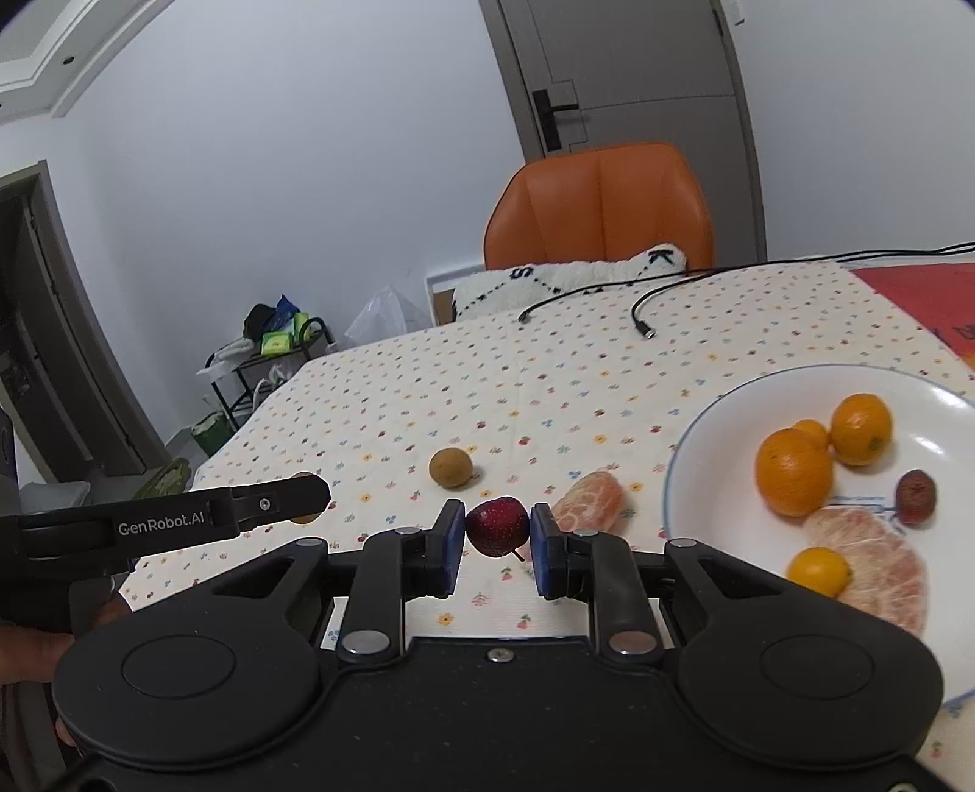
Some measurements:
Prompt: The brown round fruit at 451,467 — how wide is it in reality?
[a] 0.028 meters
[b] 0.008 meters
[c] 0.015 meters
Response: a

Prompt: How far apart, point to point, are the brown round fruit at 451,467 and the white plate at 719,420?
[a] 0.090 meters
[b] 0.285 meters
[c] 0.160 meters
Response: c

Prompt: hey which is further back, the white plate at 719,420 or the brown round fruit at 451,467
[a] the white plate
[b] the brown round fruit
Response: b

